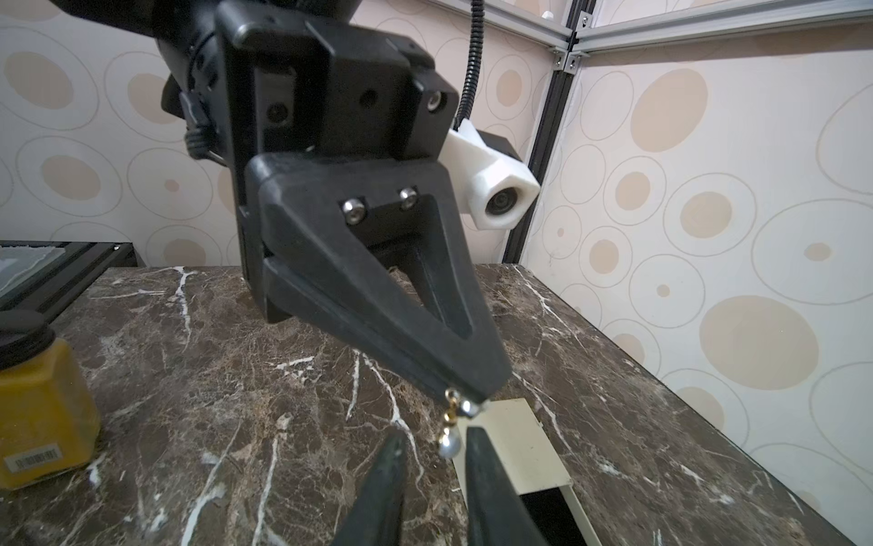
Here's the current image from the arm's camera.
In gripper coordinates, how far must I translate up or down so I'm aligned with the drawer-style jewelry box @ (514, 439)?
15.0 cm down

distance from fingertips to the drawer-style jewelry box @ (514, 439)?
20.0 cm

